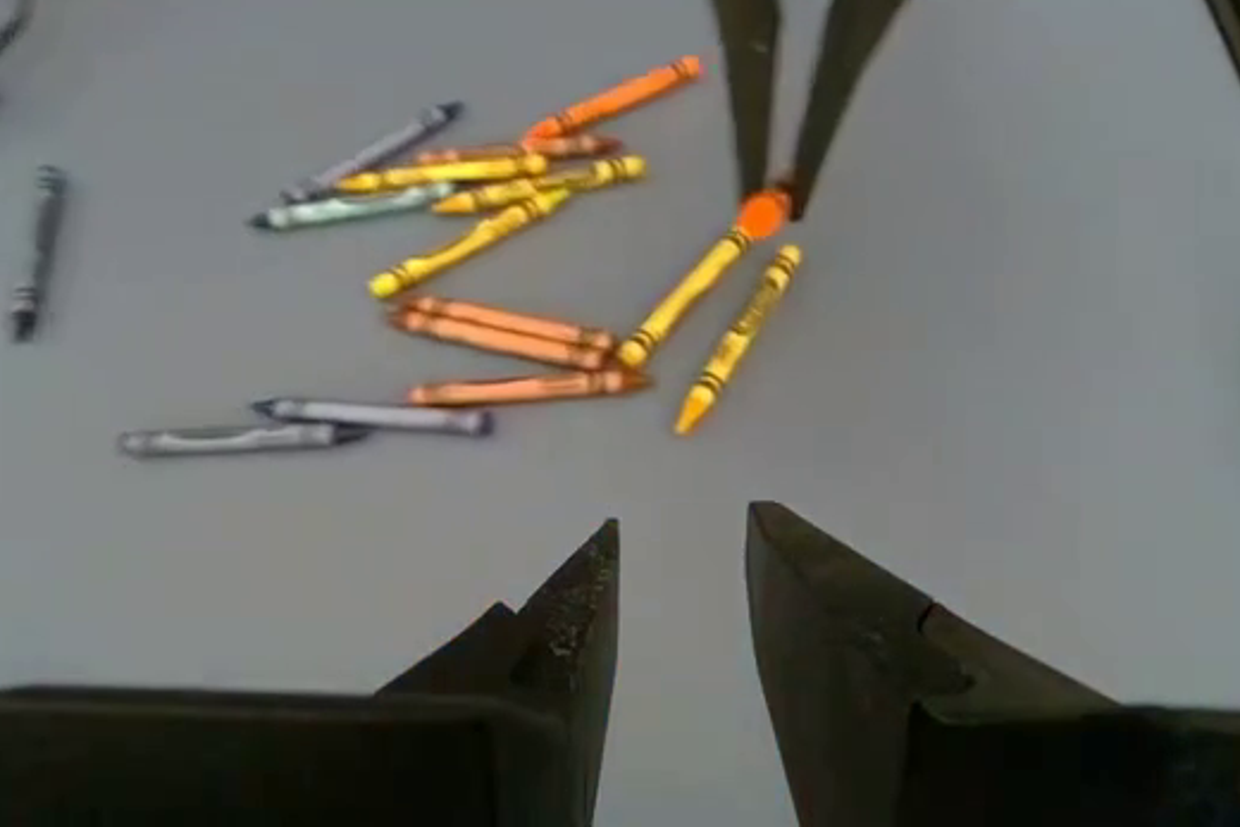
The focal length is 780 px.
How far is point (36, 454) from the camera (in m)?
0.291
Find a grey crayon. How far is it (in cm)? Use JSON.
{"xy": [437, 115], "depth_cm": 35.1}
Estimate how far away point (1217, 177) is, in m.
0.320
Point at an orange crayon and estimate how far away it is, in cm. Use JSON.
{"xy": [645, 86], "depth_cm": 35.0}
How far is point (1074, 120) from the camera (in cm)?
33.7
